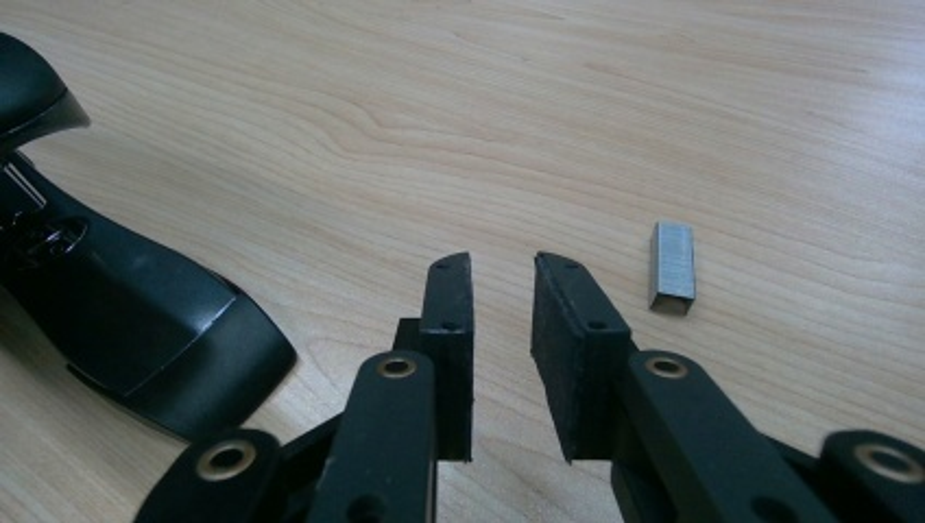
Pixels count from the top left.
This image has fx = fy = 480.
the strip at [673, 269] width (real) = 1.4 cm
